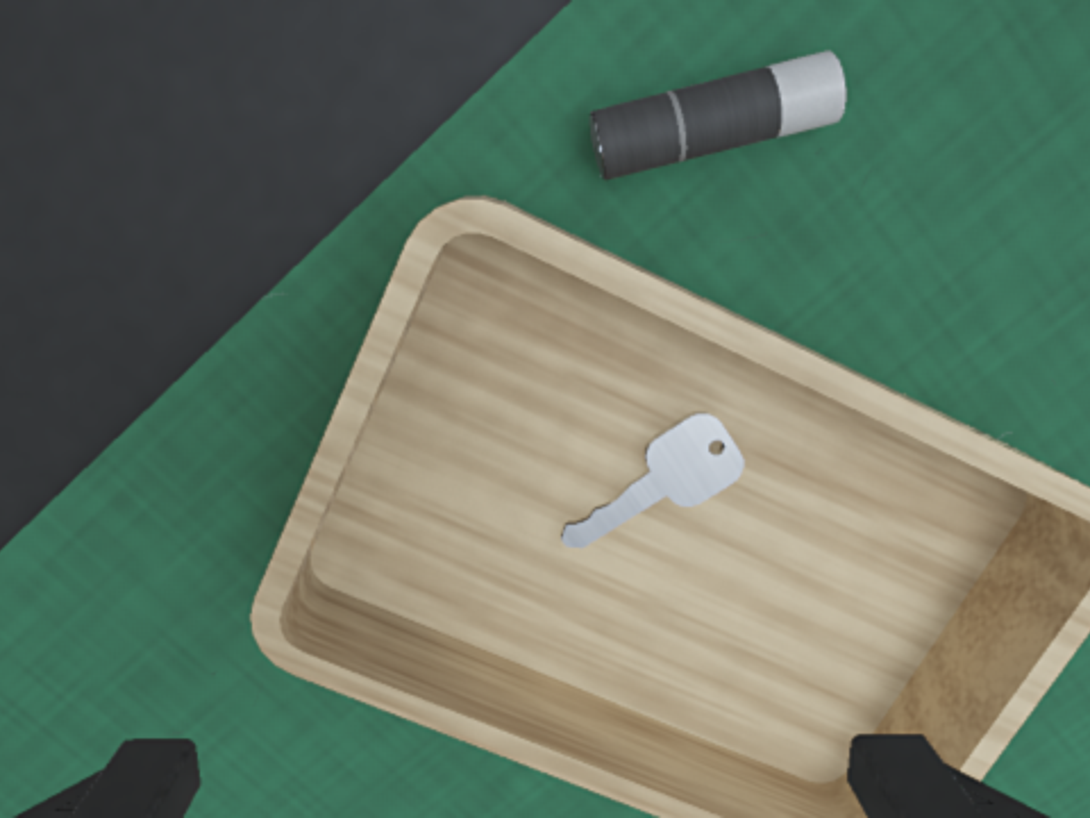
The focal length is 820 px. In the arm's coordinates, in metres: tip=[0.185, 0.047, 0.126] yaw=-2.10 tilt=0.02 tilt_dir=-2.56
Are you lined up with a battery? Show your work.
Battery: pixel (718, 114)
Going straight down, the gripper lands at: (513, 472)
Error right in the picture ≈ 0.041 m
Error up in the picture ≈ 0.080 m
Picture right, in the arm's axes = (cos(yaw), sin(yaw)) = (cos(-2.10), sin(-2.10)) = (-0.505, -0.863)
Picture up, in the arm's axes = (-sin(yaw), cos(yaw)) = (0.863, -0.505)
Move = error right · picture right + error up · picture up = 0.041 · (-0.505, -0.863) + 0.080 · (0.863, -0.505) = (0.048, -0.076) m
Target = tip + move = (0.185, 0.047) + (0.048, -0.076) = (0.233, -0.029) m
Distance to move = √(0.048² + (-0.076)²) = 0.090 m
Lined up (within 0.02 m)? 0.090 ≥ 0.02, so no
